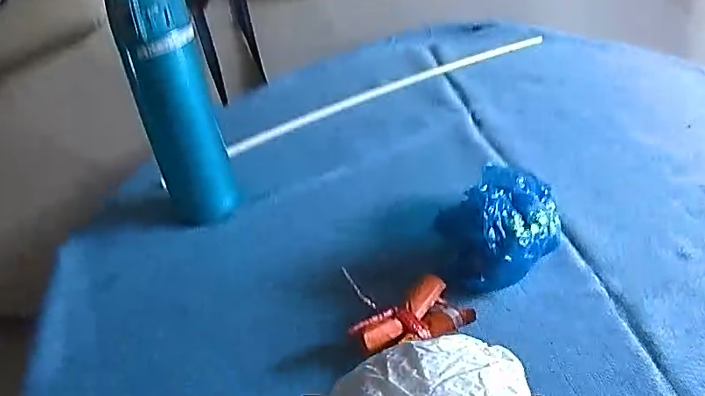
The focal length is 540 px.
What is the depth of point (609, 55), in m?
0.700
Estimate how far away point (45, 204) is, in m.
0.848
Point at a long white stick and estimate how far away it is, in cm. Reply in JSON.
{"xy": [386, 89], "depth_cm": 63.9}
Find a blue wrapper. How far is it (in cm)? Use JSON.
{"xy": [503, 223], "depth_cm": 33.2}
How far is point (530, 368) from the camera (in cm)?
31.6
